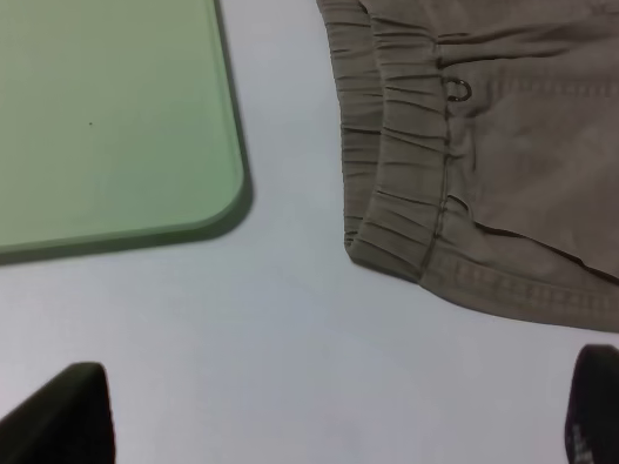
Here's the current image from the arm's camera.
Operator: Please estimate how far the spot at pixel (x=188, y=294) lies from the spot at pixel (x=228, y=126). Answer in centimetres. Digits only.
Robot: 11.1
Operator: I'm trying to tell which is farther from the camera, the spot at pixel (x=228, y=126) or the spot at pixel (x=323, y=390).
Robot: spot at pixel (x=228, y=126)
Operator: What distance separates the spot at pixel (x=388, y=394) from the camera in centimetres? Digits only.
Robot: 35.5
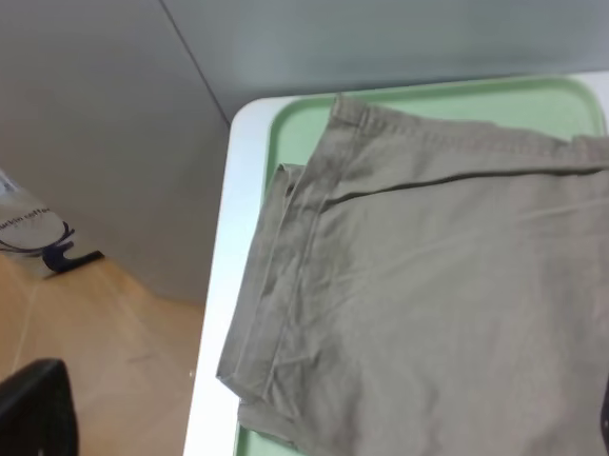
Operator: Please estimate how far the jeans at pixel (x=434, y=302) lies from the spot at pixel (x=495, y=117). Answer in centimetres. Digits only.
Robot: 18.8
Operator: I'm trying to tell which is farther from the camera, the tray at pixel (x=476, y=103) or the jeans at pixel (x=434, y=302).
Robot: tray
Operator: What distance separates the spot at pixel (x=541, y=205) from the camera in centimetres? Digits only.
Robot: 41.3
